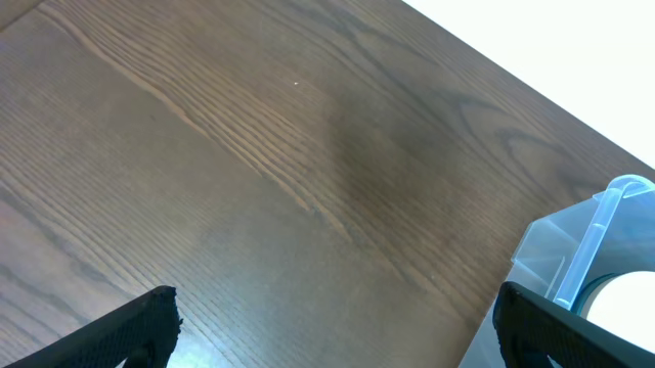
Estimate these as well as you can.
1. What is the lateral distance, with direction, from the gripper tips to the container at x=590, y=241, in millimetres?
229 mm right
2. The container at x=590, y=241 — how far ahead of the fingertips along the approach axis, in millimetres?
167 mm
